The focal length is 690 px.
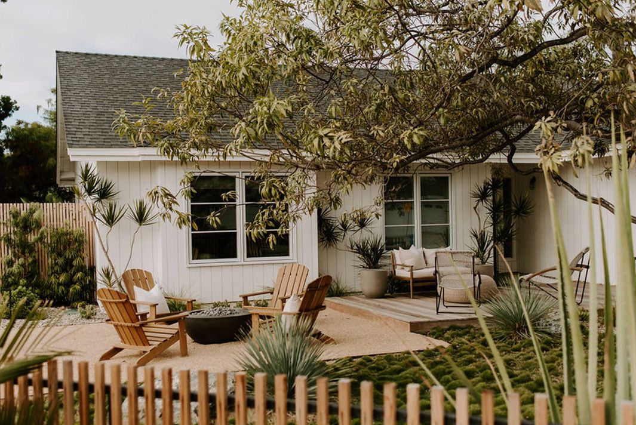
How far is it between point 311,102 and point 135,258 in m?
5.52

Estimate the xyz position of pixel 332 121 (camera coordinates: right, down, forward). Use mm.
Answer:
(153, -973, 7439)

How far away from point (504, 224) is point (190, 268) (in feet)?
22.7

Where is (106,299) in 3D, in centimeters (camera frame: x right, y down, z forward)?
(-234, 96, 760)

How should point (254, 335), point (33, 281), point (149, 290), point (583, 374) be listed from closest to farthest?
point (583, 374)
point (254, 335)
point (149, 290)
point (33, 281)

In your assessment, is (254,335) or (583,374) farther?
(254,335)

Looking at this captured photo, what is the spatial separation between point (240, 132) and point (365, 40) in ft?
5.00

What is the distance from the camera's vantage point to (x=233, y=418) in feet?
18.5

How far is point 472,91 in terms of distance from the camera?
8.33 meters

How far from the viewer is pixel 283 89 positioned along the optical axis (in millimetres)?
15219

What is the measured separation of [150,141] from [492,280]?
18.4ft

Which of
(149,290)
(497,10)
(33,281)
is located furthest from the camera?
(33,281)

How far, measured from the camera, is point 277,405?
107 inches

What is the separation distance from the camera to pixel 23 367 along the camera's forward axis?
216 centimetres

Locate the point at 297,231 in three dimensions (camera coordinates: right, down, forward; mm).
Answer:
(-392, 364, 12990)

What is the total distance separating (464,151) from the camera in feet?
33.2

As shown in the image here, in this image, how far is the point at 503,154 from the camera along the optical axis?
13.1 m

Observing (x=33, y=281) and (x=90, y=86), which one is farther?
(x=90, y=86)

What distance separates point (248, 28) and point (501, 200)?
30.7 ft

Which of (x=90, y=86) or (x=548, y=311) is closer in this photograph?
(x=548, y=311)

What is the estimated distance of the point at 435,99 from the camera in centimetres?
811

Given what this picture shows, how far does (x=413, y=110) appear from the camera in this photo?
340 inches

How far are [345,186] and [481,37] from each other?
2.18 metres
